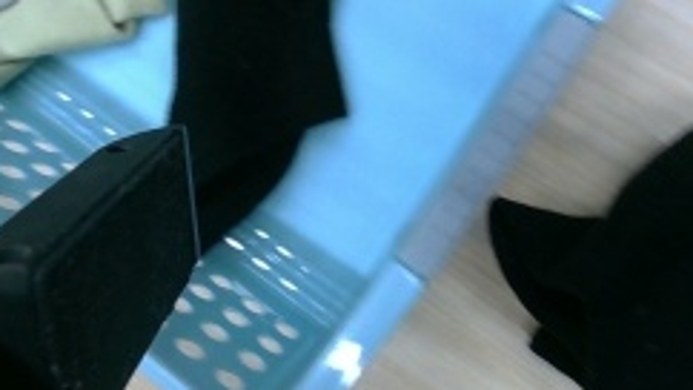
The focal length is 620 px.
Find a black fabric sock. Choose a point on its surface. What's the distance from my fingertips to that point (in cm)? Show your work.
Where the fingertips would meet: at (457, 150), depth ≈ 11.2 cm
Black fabric sock: at (259, 78), depth ≈ 22.6 cm
Ahead = object depth − fingertip depth = 22.6 − 11.2 = 11.4 cm
Right of the fingertips ≈ -6.3 cm
Down from the fingertips ≈ -1.9 cm
Total distance = √(ahead² + right² + down²) = √(11.4² + (-6.3)² + (-1.9)²) = 13.2 cm
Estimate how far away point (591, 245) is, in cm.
22.5
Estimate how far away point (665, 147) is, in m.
0.233
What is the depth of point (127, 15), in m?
0.254
